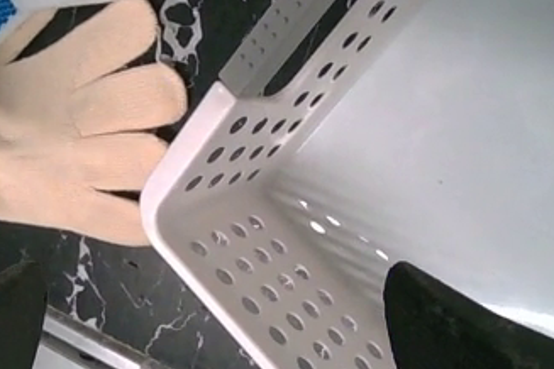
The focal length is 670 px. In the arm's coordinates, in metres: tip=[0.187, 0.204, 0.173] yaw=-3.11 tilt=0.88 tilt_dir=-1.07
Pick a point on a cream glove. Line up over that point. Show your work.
Cream glove: pixel (31, 144)
Where the gripper would land: (398, 201)
Error right in the image ≈ -0.203 m
Error up in the image ≈ 0.020 m
Image right, in the arm's axes = (cos(yaw), sin(yaw)) = (cos(-3.11), sin(-3.11)) = (-1.000, -0.032)
Image up, in the arm's axes = (-sin(yaw), cos(yaw)) = (0.032, -1.000)
Move = error right × image right + error up × image up = -0.203 × (-1.000, -0.032) + 0.020 × (0.032, -1.000) = (0.204, -0.014) m
Goal = tip + move = (0.187, 0.204) + (0.204, -0.014) = (0.391, 0.190) m
Length of the move = √(0.204² + (-0.014)²) = 0.204 m
Lined up already (within 0.02 m)? 0.204 ≥ 0.02, so no
